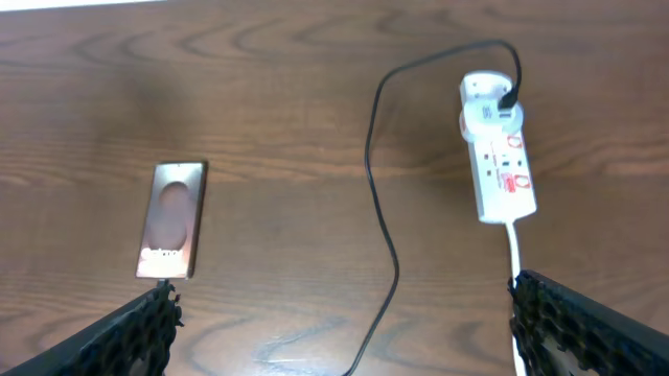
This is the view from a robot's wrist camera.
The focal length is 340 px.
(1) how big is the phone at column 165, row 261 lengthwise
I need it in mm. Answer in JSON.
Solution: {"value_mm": 161}
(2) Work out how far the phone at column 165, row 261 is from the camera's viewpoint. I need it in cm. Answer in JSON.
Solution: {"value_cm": 44.4}
